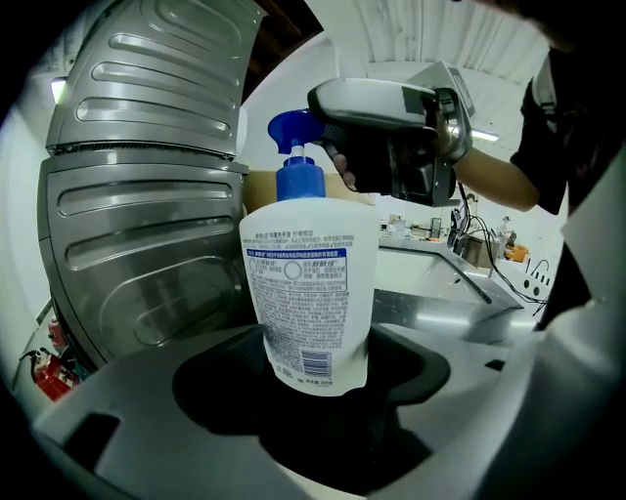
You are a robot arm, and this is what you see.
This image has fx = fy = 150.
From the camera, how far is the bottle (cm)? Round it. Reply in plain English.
About 6 centimeters.
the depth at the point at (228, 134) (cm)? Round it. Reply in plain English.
I'd estimate 32 centimeters.
